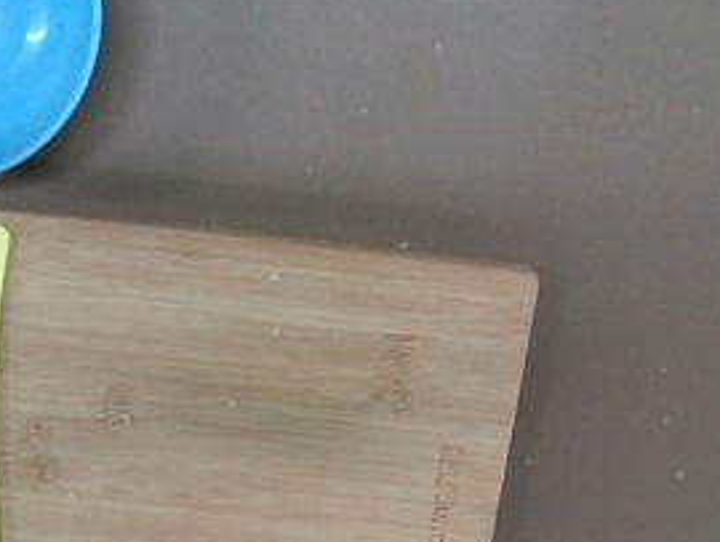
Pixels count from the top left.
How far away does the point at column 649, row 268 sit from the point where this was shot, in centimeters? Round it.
Approx. 47 centimeters

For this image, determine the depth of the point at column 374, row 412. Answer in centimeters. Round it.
Approx. 46 centimeters

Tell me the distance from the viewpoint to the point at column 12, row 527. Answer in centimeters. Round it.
Approx. 46 centimeters

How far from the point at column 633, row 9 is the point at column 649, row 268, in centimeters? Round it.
Approx. 11 centimeters

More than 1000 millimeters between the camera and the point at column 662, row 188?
No

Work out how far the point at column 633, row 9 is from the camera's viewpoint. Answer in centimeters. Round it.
Approx. 45 centimeters

